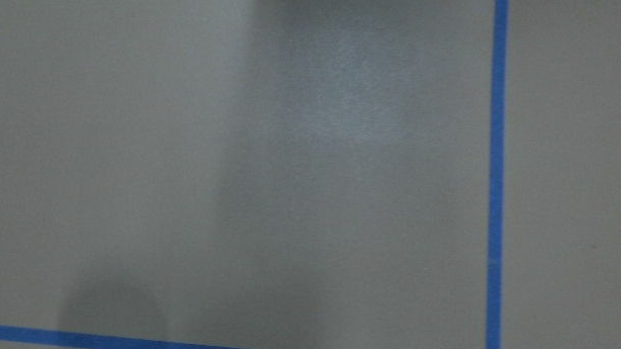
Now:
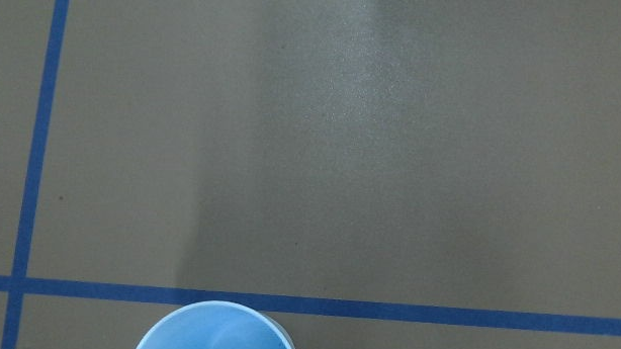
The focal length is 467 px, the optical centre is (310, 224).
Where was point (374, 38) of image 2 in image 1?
[242, 113]
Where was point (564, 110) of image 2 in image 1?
[401, 183]
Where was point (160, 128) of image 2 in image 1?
[49, 186]
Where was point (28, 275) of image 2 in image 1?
out of view
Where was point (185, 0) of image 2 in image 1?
[78, 71]
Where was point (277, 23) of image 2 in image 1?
[158, 95]
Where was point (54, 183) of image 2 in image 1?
out of view
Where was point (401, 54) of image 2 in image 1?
[264, 127]
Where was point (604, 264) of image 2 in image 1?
[426, 319]
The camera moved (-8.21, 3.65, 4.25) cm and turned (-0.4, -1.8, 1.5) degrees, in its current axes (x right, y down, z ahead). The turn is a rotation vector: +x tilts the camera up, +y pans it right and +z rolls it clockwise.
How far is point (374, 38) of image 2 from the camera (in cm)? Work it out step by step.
Same point in image 1: (242, 113)
Lens distortion: small
With the camera's turn undone = (242, 113) rotated by (0.4, 1.8, -1.5) degrees = (254, 112)
Shift in x = 254 - 374 = -120 px
Pixels from centre = 254 - 310 = -56 px
Depth = (focal length * move right - pixels from centre * move ahead) / shift = (467 * (-8.21) - (-56) * 4.25) / (-120) = (-3834.07 - (-238)) / (-120) = -3596.07 / (-120) = 30.0 cm
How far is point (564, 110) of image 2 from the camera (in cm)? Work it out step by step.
Same point in image 1: (401, 183)
Lens distortion: small
With the camera's turn undone = (401, 183) rotated by (0.4, 1.8, -1.5) degrees = (415, 177)
Shift in x = 415 - 564 = -149 px
Pixels from centre = 415 - 310 = 105 px
Depth = (focal length * move right - pixels from centre * move ahead) / shift = (467 * (-8.21) - 105 * 4.25) / (-149) = (-3834.07 - 446.25) / (-149) = -4280.32 / (-149) = 28.7 cm
